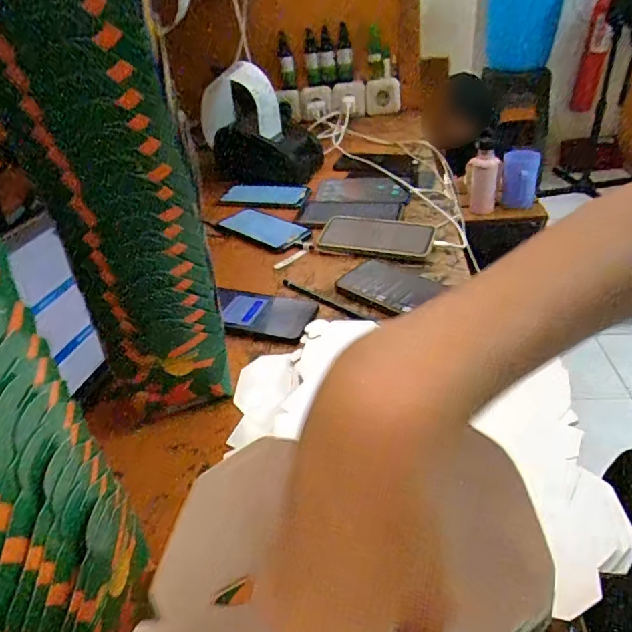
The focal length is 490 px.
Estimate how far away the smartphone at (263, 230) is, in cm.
77.0
